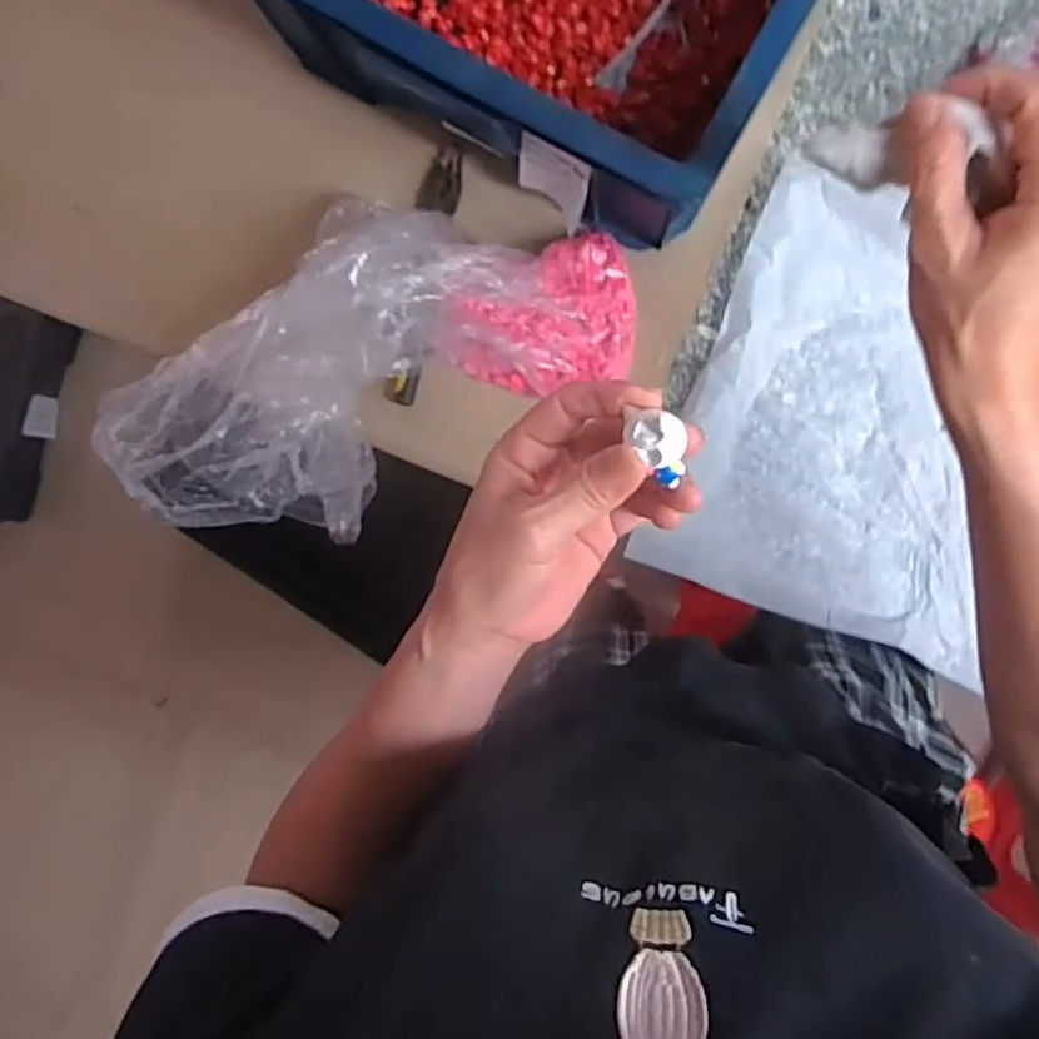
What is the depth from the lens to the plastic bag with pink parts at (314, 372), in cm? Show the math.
Opposite edges: (146, 509), (597, 235)
Physical size across the view: about 36.6 cm
Size in the image = sqrt((597 - 146)^2 + (509 - 235)^2) = 528 px
Focal length: about 800 px
Distance from the camera = focal length * physical size / size in the image = 800 * 36.6 / 528 = 55.5 cm
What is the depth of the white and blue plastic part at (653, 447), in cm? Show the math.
Opposite edges: (664, 410), (665, 489)
Physical size across the view: about 3.0 cm
Size in the image = sqrt((665 - 664)^2 + (489 - 410)^2) = 79 px
Distance from the camera = focal length * physical size / size in the image = 800 * 3.0 / 79 = 30.4 cm
